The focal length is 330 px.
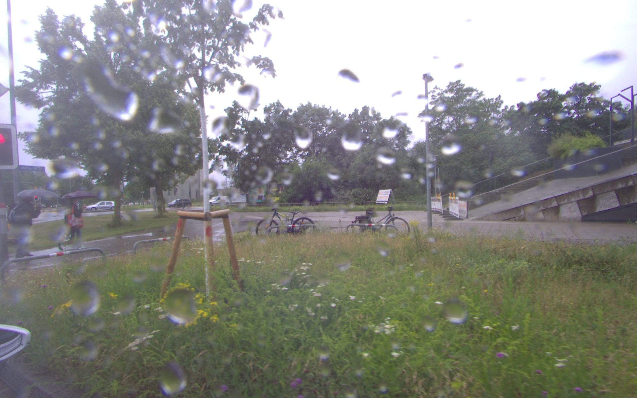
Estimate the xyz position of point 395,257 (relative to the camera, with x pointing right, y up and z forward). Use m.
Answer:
(1.49, -0.98, 6.31)

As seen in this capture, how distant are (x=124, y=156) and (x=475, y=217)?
1917cm

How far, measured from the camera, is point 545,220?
13683 millimetres

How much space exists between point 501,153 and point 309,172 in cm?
2249

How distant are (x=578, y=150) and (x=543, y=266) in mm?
15217

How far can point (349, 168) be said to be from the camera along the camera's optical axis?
46.1 meters

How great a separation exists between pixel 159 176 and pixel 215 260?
23873 mm

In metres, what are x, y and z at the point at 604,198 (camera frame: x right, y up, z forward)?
(11.06, 0.24, 12.62)

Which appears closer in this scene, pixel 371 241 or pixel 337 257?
pixel 337 257

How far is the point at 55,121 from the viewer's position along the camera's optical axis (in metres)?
14.4

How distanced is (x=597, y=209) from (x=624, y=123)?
3146 cm

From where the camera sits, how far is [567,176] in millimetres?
13630

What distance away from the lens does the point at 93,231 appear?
51.9 feet

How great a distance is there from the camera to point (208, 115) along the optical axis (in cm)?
360

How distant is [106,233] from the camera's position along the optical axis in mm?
13895

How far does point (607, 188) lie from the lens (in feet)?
41.1

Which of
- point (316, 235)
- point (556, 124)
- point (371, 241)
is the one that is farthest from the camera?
point (556, 124)

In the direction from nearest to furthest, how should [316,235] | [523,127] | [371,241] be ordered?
[371,241]
[316,235]
[523,127]

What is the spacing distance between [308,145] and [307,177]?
83.1 ft

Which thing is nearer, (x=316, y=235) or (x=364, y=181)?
(x=316, y=235)

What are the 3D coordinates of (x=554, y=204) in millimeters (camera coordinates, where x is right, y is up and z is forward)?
(9772, 30, 13506)

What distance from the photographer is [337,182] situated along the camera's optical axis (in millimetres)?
44351

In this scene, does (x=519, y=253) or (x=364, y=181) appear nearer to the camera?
(x=519, y=253)
